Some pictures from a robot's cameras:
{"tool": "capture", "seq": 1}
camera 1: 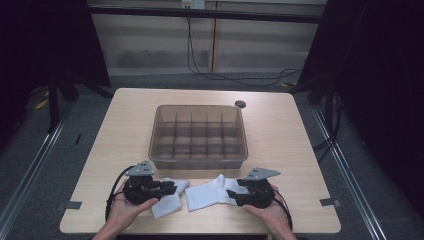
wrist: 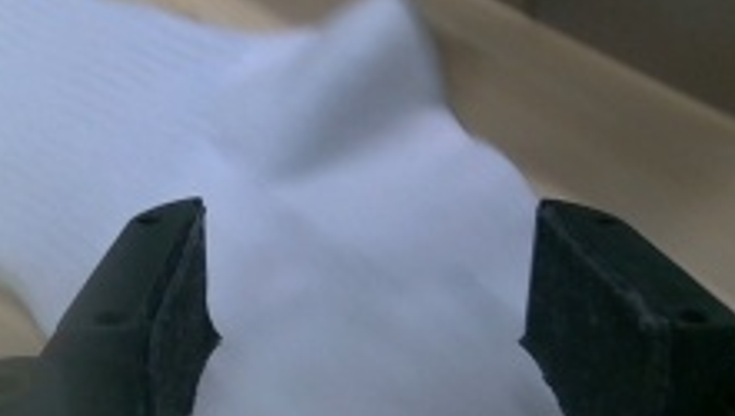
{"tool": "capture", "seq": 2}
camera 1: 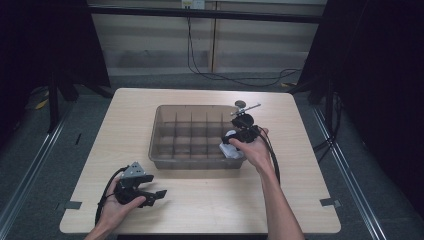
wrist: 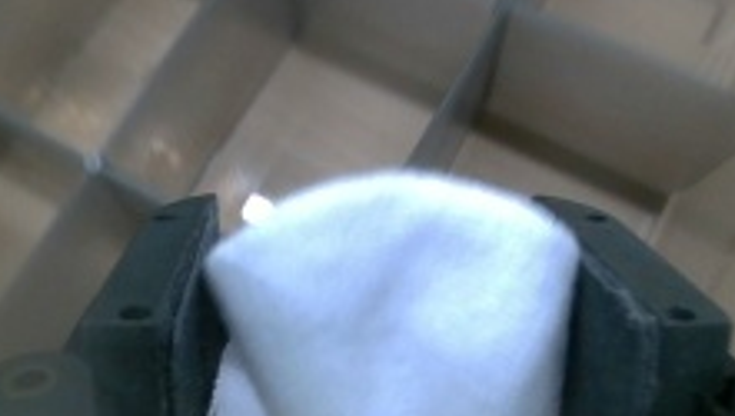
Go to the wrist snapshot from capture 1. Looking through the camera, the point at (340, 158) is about 13.9 centimeters away.
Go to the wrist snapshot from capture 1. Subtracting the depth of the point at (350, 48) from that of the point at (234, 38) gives 2.5 centimeters.
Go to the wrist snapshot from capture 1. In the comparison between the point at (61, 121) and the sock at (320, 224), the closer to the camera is the sock at (320, 224).
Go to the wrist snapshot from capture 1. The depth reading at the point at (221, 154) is 14.2 centimeters.
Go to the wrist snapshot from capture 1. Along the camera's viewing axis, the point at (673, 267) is 8.0 centimeters out.
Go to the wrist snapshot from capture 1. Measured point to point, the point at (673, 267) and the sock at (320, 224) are 6.8 centimeters apart.
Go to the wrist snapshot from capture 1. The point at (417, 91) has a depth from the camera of 14.3 centimeters.
